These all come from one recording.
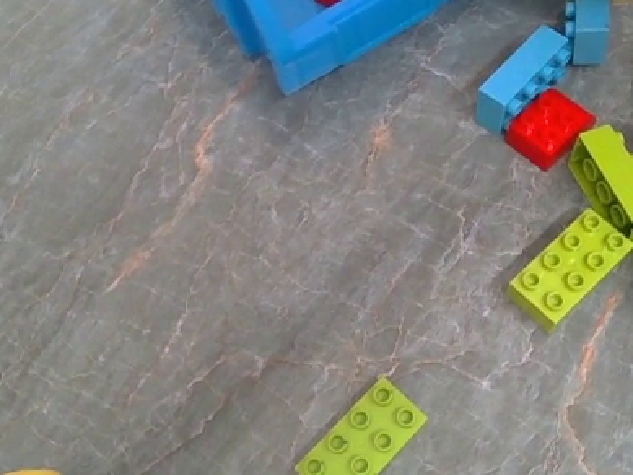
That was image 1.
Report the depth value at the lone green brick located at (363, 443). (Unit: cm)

It's roughly 31.1 cm from the lens.

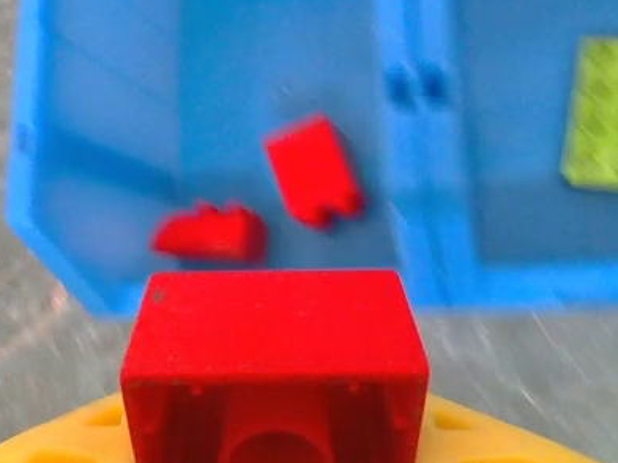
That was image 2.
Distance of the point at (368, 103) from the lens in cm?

Approximately 30.2 cm.

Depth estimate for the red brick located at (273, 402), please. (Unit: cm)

6.5 cm, roughly.

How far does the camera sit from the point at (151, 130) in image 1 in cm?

Roughly 42.8 cm.

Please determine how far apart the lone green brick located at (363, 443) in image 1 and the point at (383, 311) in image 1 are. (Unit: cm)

It's about 7.3 cm.

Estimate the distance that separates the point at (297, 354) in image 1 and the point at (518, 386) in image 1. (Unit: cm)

Around 11.8 cm.

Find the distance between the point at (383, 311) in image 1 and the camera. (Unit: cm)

34.9 cm.

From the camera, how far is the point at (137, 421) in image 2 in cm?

About 6.4 cm from the camera.

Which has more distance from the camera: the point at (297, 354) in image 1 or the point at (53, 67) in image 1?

The point at (53, 67) in image 1 is the farther one.

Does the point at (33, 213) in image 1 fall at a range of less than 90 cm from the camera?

Yep

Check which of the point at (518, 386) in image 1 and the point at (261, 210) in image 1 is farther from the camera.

The point at (261, 210) in image 1 lies farther out.

